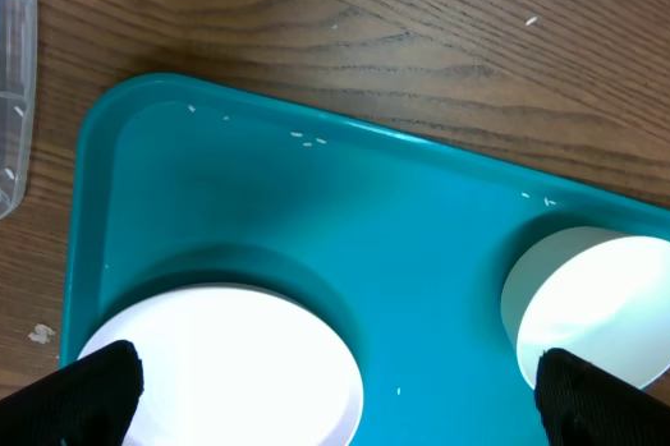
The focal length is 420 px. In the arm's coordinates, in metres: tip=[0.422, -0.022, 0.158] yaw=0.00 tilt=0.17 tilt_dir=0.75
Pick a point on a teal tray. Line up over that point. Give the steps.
Teal tray: pixel (377, 223)
Where the gripper would land: (305, 183)
Offset right in the image: about 0.045 m
Offset up in the image: about -0.026 m
Image right, in the arm's axes = (cos(yaw), sin(yaw)) = (cos(0.00), sin(0.00)) = (1.000, 0.000)
Image up, in the arm's axes = (-sin(yaw), cos(yaw)) = (0.000, 1.000)
Move = offset right * image right + offset up * image up = 0.045 * (1.000, 0.000) + (-0.026) * (0.000, 1.000) = (0.045, -0.026) m
New position = tip + move = (0.422, -0.022) + (0.045, -0.026) = (0.467, -0.048) m
Length of the move = sqrt(0.045^2 + (-0.026)^2) = 0.052 m
Lined up before moving (within 0.02 m)? 0.052 >= 0.02, so no
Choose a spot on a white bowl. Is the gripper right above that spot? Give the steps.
White bowl: pixel (604, 294)
Where the gripper would land: (305, 183)
Offset right in the image: about 0.208 m
Offset up in the image: about -0.082 m
Image right, in the arm's axes = (cos(yaw), sin(yaw)) = (cos(0.00), sin(0.00)) = (1.000, 0.000)
Image up, in the arm's axes = (-sin(yaw), cos(yaw)) = (0.000, 1.000)
Move = offset right * image right + offset up * image up = 0.208 * (1.000, 0.000) + (-0.082) * (0.000, 1.000) = (0.208, -0.082) m
New position = tip + move = (0.422, -0.022) + (0.208, -0.082) = (0.630, -0.104) m
Length of the move = sqrt(0.208^2 + (-0.082)^2) = 0.224 m
Lined up (within 0.02 m)? 0.224 >= 0.02, so no
